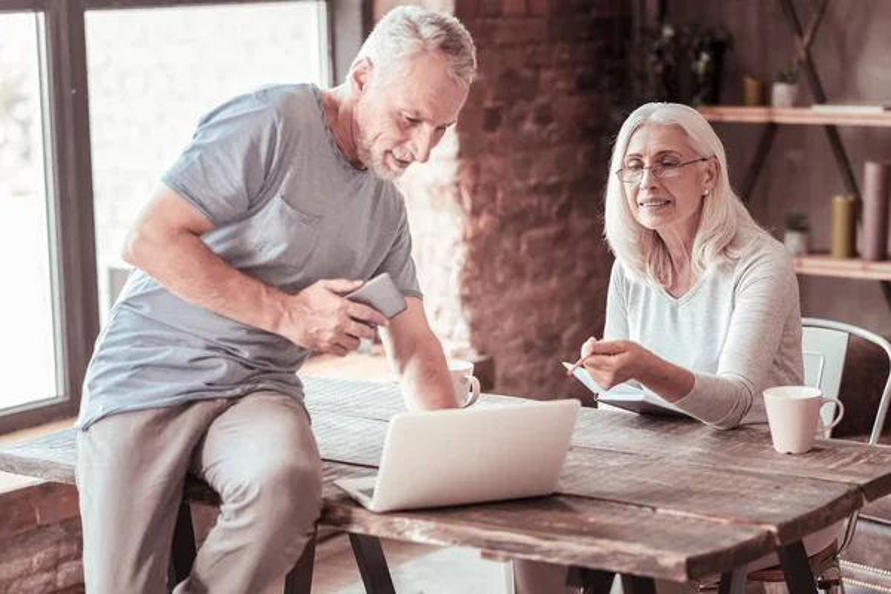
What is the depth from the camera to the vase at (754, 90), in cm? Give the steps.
Edges: (753, 76), (753, 106)
True size across the line of sight ≈ 10.5 cm
Size in the image = 106 - 76 = 30 px
Focal length ≈ 1460 px
Depth = focal length * true size / size in the image = 1460 * 10.5 / 30 = 511.0 cm
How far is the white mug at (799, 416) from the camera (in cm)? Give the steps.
Edges: (766, 413), (844, 413)
True size across the line of sight ≈ 13.6 cm
Size in the image = 844 - 766 = 78 px
Depth = focal length * true size / size in the image = 1460 * 13.6 / 78 = 254.6 cm
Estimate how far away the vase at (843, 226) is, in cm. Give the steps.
Edges: (843, 194), (843, 258)
True size across the line of sight ≈ 21.6 cm
Size in the image = 258 - 194 = 64 px
Depth = focal length * true size / size in the image = 1460 * 21.6 / 64 = 492.8 cm
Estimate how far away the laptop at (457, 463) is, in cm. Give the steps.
Edges: (335, 481), (566, 458)
True size across the line of sight ≈ 35.5 cm
Size in the image = sqrt((566 - 335)^2 + (481 - 458)^2) = 232 px
Depth = focal length * true size / size in the image = 1460 * 35.5 / 232 = 223.4 cm
